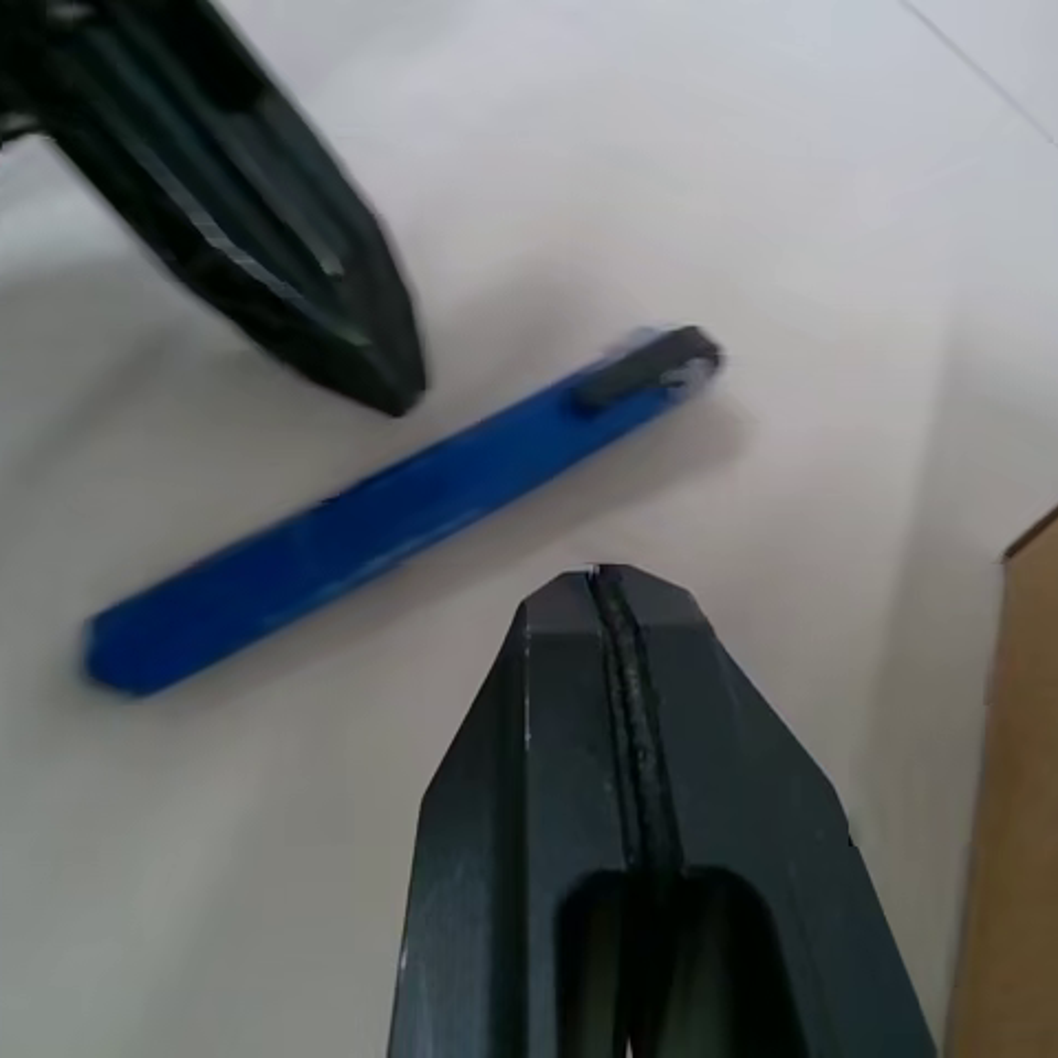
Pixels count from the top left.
- wondering how long the blue cutter is
A rough figure will do. Say it as you would aloud.
- thirteen centimetres
- Camera-to-blue cutter range? A rough figure will do. Say it as you would aloud.
- fourteen centimetres
